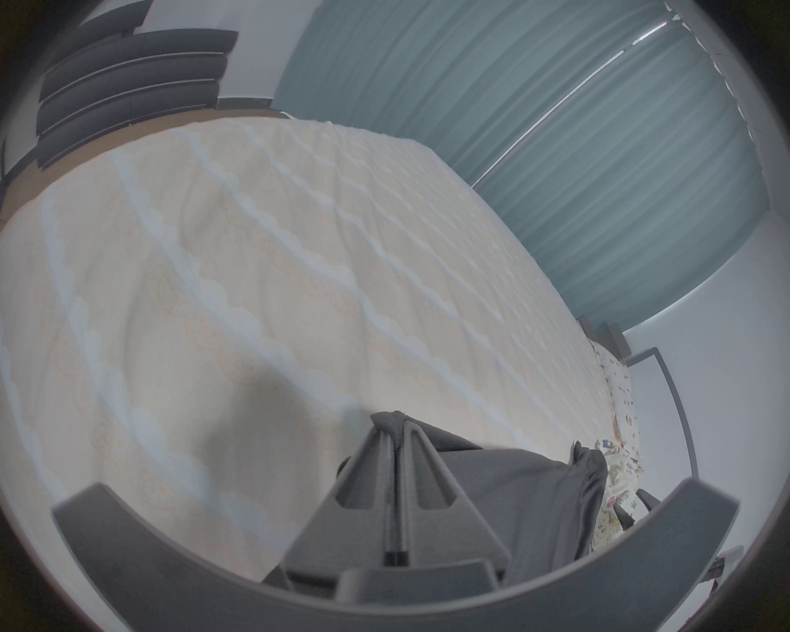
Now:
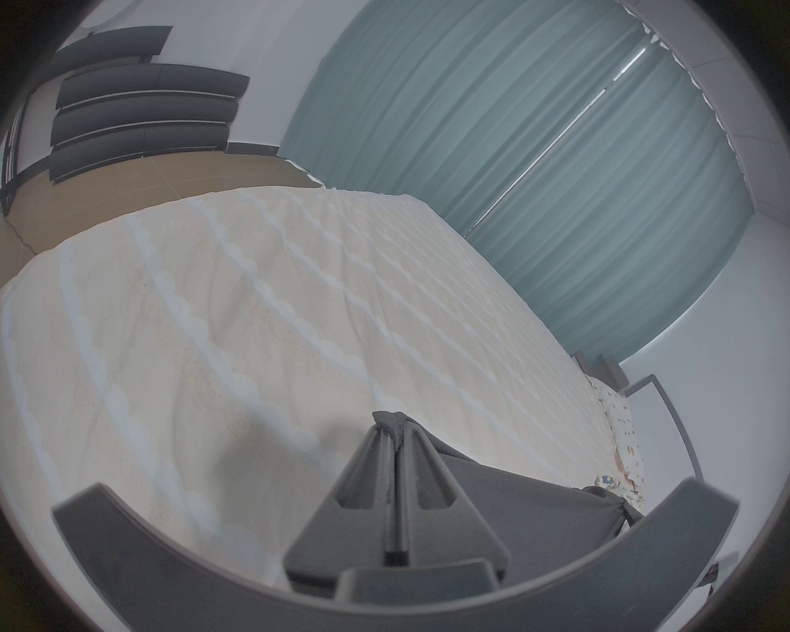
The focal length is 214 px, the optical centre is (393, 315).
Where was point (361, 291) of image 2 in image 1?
[354, 210]
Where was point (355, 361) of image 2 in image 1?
[344, 274]
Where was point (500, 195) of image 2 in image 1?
[509, 146]
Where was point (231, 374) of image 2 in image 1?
[197, 278]
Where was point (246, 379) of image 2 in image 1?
[214, 284]
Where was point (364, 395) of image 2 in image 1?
[351, 307]
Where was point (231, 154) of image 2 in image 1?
[222, 110]
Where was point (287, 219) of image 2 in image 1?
[275, 142]
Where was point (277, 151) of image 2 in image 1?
[270, 103]
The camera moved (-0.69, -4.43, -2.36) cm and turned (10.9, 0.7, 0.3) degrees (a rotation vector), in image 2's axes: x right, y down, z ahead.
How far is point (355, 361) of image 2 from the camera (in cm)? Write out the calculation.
Same point in image 1: (344, 274)
Lens distortion: small
Corrected for the turn = (344, 274) rotated by (-10.9, -0.7, -0.3) degrees = (342, 315)
Shift in y = 315 - 361 = -46 px
Pixels from centre = 315 - 315 = 0 px
Depth = (focal length * move down - pixels from centre * move ahead) / shift = (214 * (-4.43) - 0 * (-2.36)) / (-46) = (-948.02 - 0) / (-46) = -948.02 / (-46) = 20.6 cm
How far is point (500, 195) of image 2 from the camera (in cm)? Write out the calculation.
Same point in image 1: (509, 146)
Lens distortion: too large to triangulate
Depth by eye ≈ 114.2 cm
